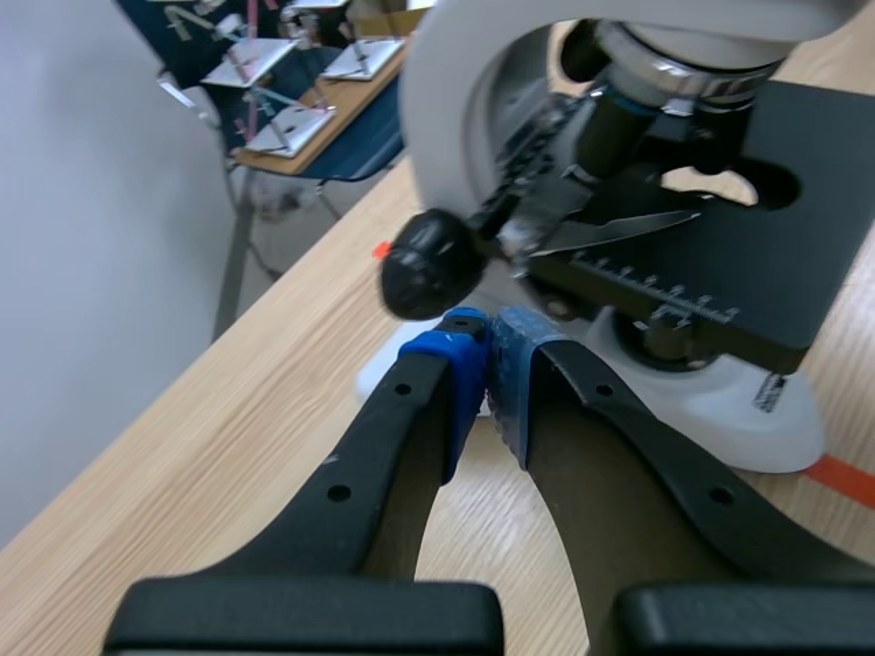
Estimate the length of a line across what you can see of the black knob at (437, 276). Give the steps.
True size: about 5.0 cm
Opposite edges: (397, 236), (461, 300)
Apparent size = sqrt((461 - 397)^2 + (300 - 236)^2) = 91 px
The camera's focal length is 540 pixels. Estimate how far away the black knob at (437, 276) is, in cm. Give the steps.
Distance = focal length * true size / apparent size = 540 * 5.0 / 91 = 29.7 cm
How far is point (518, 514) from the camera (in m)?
0.346
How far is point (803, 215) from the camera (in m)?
0.200
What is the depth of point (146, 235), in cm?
129.1
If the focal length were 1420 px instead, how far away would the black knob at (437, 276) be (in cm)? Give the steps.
Distance = focal length * true size / apparent size = 1420 * 5.0 / 91 = 78.0 cm
